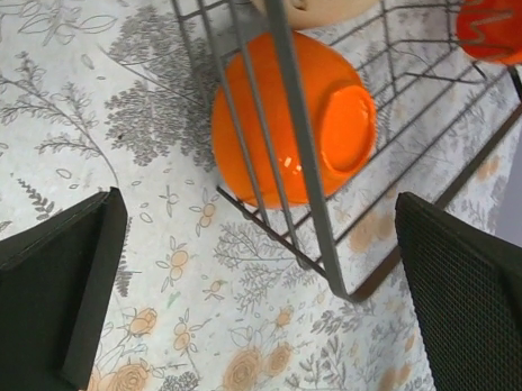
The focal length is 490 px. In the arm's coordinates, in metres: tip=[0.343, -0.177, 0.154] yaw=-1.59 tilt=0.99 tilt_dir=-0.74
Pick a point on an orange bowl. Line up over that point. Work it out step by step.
Orange bowl: pixel (521, 10)
Going straight down, the gripper lands at: (62, 135)
Error right in the image ≈ 0.373 m
Error up in the image ≈ 0.077 m
Image right, in the arm's axes = (cos(yaw), sin(yaw)) = (cos(-1.59), sin(-1.59)) = (-0.019, -1.000)
Image up, in the arm's axes = (-sin(yaw), cos(yaw)) = (1.000, -0.019)
Move = error right · image right + error up · image up = 0.373 · (-0.019, -1.000) + 0.077 · (1.000, -0.019) = (0.070, -0.374) m
Target = tip + move = (0.343, -0.177) + (0.070, -0.374) = (0.413, -0.551) m
Length of the move = √(0.070² + (-0.374)²) = 0.380 m
Already lined up (within 0.02 m)? 0.380 ≥ 0.02, so no
